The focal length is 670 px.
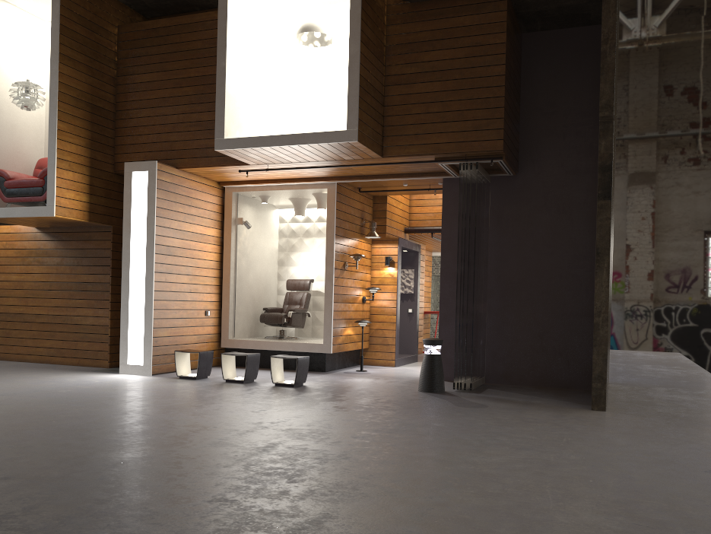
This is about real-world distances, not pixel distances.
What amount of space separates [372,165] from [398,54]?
1480mm

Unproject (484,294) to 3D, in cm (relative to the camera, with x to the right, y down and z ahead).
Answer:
(180, 38, 938)

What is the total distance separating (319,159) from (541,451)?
540cm

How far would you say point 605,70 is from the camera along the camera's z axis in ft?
24.1

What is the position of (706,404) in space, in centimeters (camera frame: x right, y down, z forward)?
(429, 167, 807)

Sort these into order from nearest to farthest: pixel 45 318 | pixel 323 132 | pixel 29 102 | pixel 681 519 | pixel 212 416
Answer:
1. pixel 681 519
2. pixel 212 416
3. pixel 323 132
4. pixel 29 102
5. pixel 45 318

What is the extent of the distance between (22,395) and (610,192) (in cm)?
684

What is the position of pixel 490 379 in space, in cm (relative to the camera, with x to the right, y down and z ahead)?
(197, 165, 974)

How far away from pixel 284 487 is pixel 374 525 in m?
0.84

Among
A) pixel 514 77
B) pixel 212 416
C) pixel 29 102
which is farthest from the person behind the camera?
pixel 29 102

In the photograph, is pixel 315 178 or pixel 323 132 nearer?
pixel 323 132

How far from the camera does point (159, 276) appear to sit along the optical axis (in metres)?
9.82

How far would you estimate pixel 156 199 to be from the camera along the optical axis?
9.78 meters

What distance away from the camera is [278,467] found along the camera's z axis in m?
4.45

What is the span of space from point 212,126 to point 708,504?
8252mm

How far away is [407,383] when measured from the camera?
9540 mm

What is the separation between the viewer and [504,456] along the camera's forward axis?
495cm

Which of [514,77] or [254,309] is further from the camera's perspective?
[254,309]

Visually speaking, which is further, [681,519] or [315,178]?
[315,178]

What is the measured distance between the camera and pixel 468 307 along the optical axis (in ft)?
28.9

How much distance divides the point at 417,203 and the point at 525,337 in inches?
182

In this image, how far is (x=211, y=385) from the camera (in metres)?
8.73

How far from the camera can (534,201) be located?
9.68 meters
